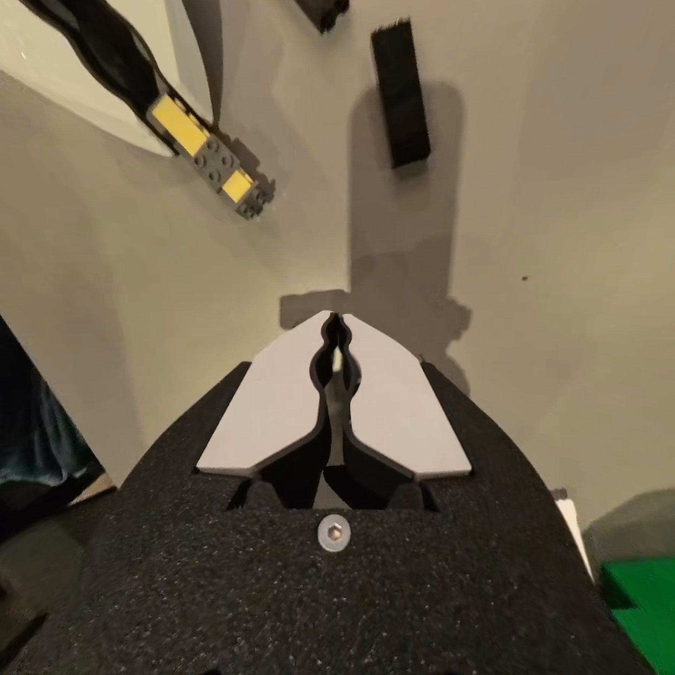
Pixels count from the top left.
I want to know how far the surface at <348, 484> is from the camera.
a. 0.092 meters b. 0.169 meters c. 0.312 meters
b
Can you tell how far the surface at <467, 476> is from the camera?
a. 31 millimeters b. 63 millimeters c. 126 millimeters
b
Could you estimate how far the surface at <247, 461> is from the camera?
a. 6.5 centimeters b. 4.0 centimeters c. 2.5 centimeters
a
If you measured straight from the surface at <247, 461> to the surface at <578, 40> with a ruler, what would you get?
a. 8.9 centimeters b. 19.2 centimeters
b
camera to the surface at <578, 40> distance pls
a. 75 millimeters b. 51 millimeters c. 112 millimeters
c
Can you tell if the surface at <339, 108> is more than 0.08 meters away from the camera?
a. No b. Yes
b
